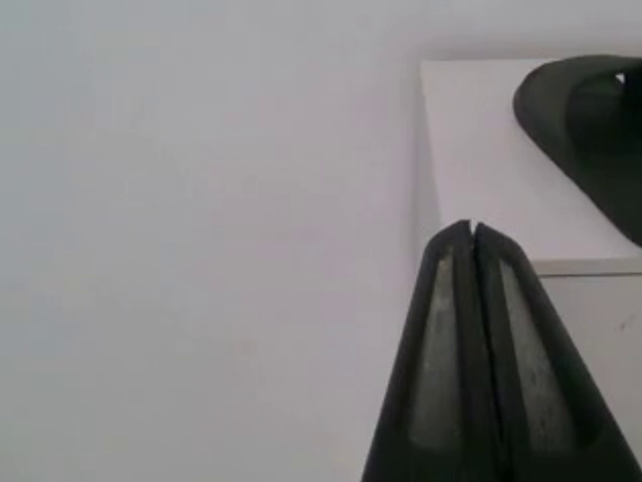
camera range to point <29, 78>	21.4 inches
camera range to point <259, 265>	24.6 inches
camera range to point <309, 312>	25.6 inches
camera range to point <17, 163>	23.0 inches
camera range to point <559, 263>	11.1 inches
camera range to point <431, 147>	14.9 inches
